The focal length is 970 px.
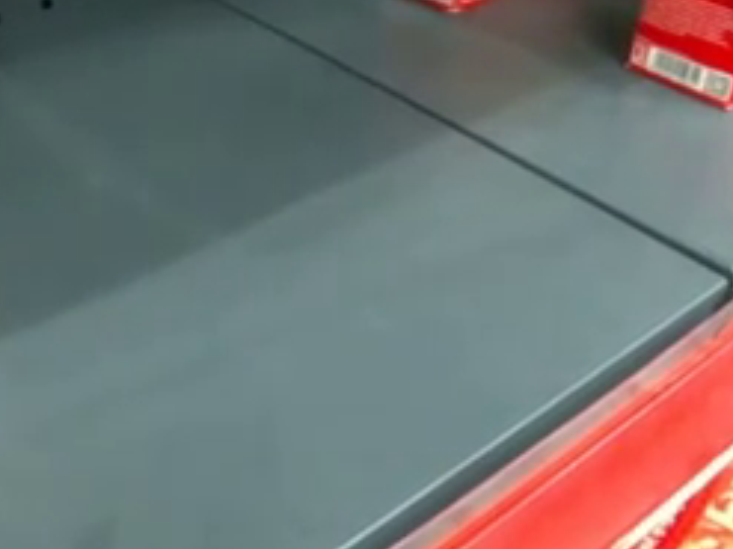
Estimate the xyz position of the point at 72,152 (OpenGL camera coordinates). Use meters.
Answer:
(-0.096, 0.039, -0.317)

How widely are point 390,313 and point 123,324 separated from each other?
0.233 feet

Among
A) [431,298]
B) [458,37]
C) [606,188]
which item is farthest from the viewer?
[458,37]

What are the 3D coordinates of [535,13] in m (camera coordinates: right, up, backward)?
(0.073, 0.114, -0.446)

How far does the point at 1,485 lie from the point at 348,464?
80mm

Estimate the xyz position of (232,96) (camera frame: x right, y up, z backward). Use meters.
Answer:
(-0.047, 0.062, -0.346)

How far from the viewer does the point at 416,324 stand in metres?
0.26

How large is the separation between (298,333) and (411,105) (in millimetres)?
138

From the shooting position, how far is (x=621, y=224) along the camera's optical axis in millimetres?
309

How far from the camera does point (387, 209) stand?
300 mm

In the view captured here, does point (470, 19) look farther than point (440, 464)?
Yes

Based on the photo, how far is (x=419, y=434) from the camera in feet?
0.78

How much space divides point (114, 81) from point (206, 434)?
0.17 meters

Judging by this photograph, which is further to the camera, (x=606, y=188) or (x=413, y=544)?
(x=606, y=188)

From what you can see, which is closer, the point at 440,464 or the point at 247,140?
the point at 440,464

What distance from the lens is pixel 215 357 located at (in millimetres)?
247

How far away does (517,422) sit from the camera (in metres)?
0.24

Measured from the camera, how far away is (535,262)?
0.29 meters

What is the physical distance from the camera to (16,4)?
39.0cm

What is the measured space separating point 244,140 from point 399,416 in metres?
0.12

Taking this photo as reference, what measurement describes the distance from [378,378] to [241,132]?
0.388 ft

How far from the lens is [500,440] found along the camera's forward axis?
0.24m

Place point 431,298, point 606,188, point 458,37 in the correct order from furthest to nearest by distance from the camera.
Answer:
point 458,37 → point 606,188 → point 431,298
